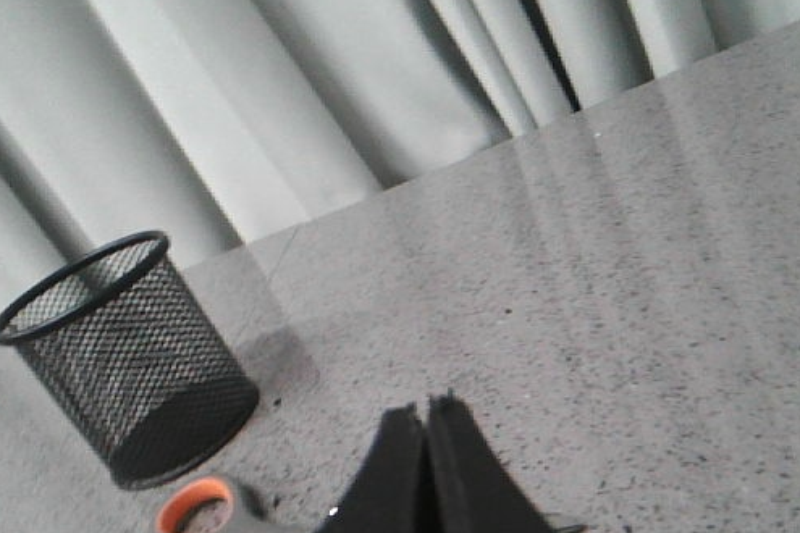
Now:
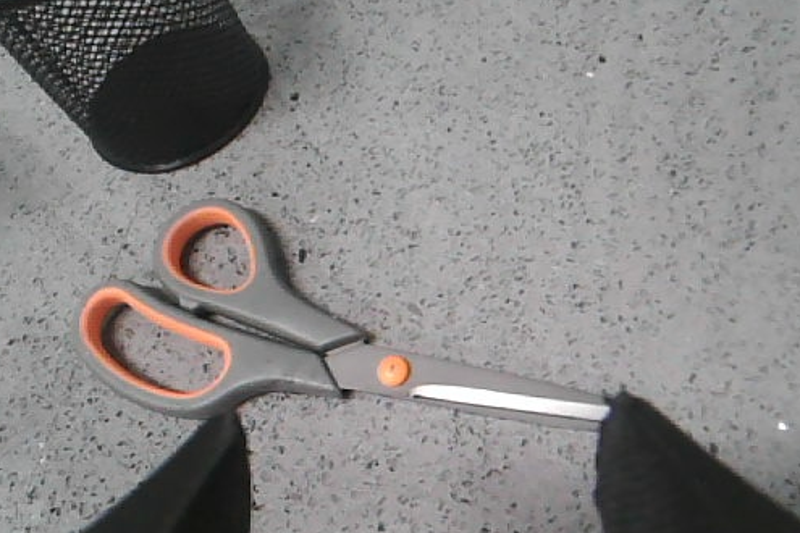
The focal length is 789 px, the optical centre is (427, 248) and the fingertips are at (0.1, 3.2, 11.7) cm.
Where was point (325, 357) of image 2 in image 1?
out of view
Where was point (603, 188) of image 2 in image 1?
[517, 383]
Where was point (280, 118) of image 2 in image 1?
[264, 419]
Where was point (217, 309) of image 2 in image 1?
out of view
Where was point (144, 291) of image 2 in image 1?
out of view
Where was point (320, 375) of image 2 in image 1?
out of view
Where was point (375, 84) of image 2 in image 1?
[340, 376]
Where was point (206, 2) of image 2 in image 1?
[204, 346]
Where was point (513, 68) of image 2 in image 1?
[443, 336]
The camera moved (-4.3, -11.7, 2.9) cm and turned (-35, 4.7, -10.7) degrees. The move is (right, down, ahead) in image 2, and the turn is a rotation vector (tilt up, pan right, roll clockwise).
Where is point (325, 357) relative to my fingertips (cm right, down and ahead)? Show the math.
Match in image 1: out of view, so can't triangulate
Estimated depth ≈ 25.7 cm
Right of the camera = (x - centre x) * depth / focal length = (325 - 427) * 25.7 / 789 = -3.3 cm
Down from the camera = (y - centre y) * depth / focal length = (357 - 248) * 25.7 / 789 = 3.6 cm
From the fingertips = (right, down, depth) - fingertips = (-3.3, 3.6, 25.7) - (0.1, 3.2, 11.7) = (-3.4, 0.4, 14.0) cm
If I closed now, would that point be between the fingertips? no
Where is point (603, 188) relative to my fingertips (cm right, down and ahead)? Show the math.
Match in image 1: (517, 383)
Lens distortion: small
Corrected for the turn = (517, 383) rotated by (35, -4.7, 10.7) degrees = (475, -111)
Parallax in y = -111 - 188 = -299 px
Pixels from centre = -111 - 248 = -359 px
Depth = (focal length * move down - pixels from centre * move ahead) / parallax = (789 * (-11.7) - (-359) * 2.9) / (-299) = (-9231.3 - (-1041.1)) / (-299) = -8190.2 / (-299) = 27.4 cm
Right of the camera = (x - centre x) * depth / focal length = (603 - 427) * 27.4 / 789 = 6.1 cm
Down from the camera = (y - centre y) * depth / focal length = (188 - 248) * 27.4 / 789 = -2.1 cm
From the fingertips = (right, down, depth) - fingertips = (6.1, -2.1, 27.4) - (0.1, 3.2, 11.7) = (6.0, -5.3, 15.7) cm
If I closed now, would that point be between the fingertips? no
